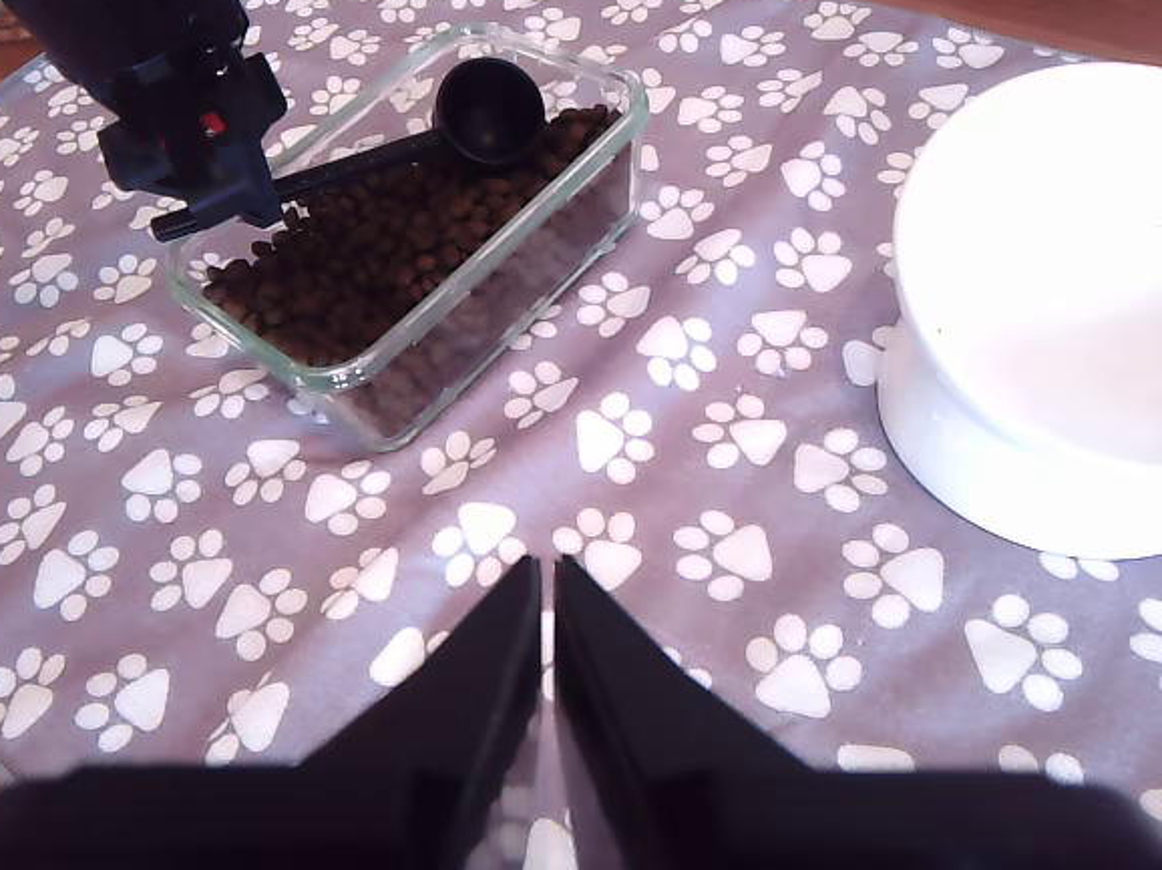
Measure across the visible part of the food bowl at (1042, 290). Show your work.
Real size ≈ 14.4 cm
Edge pixels: (1019, 77), (1019, 543)
Size in the image = 543 - 77 = 466 px
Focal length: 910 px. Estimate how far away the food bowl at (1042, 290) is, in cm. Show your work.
Depth = focal length * real size / size in the image = 910 * 14.4 / 466 = 28.1 cm
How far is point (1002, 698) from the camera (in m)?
0.263
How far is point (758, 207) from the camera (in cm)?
38.8
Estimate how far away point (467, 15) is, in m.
0.536
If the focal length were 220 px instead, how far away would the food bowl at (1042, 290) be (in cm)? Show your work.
Depth = focal length * real size / size in the image = 220 * 14.4 / 466 = 6.8 cm
